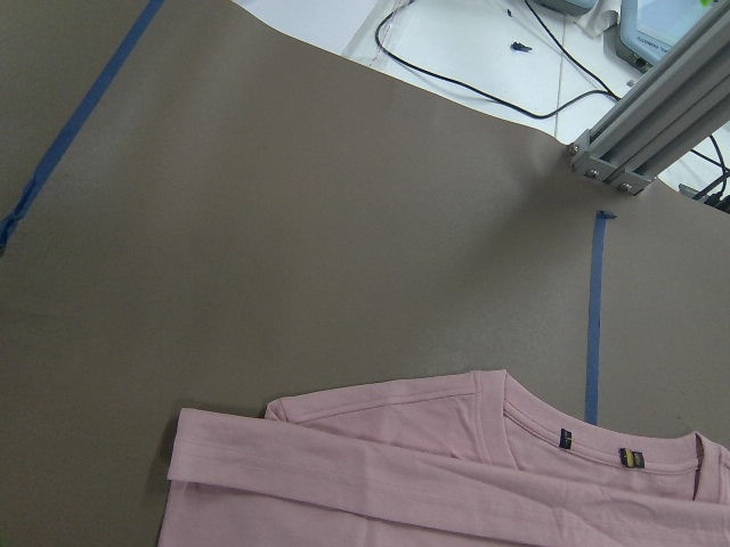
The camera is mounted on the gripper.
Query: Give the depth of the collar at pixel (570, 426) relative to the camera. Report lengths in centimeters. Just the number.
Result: 36.2
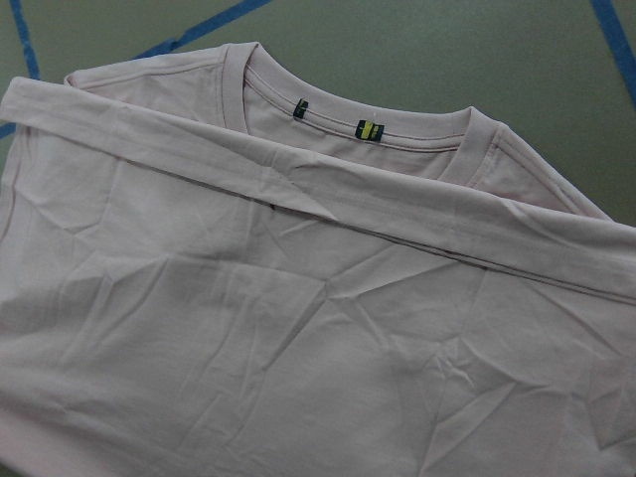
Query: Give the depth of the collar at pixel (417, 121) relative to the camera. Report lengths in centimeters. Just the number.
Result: 29.4
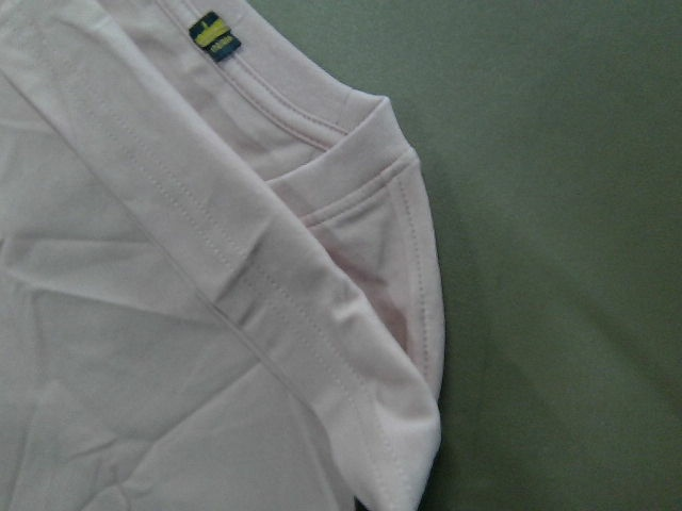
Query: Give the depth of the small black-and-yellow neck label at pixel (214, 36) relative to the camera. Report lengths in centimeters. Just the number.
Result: 17.3
